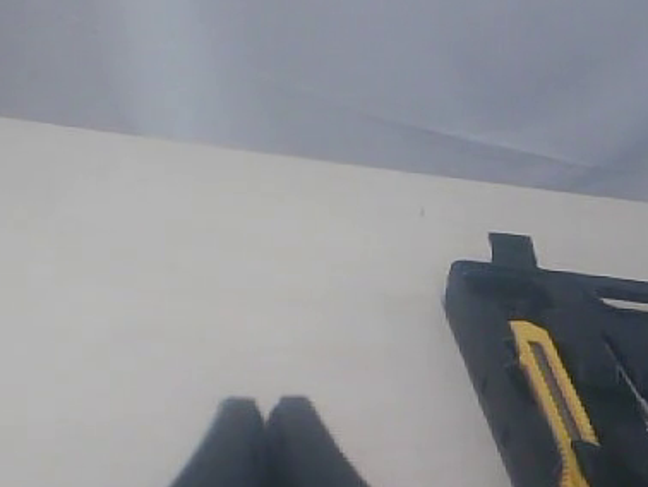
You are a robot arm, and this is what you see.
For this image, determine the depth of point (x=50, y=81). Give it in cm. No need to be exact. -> 96
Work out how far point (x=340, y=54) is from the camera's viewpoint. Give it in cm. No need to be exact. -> 103
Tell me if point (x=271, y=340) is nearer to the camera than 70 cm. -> Yes
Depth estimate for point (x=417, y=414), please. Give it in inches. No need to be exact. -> 17
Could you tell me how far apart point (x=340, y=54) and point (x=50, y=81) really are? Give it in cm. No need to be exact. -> 34
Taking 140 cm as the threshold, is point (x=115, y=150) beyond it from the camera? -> No
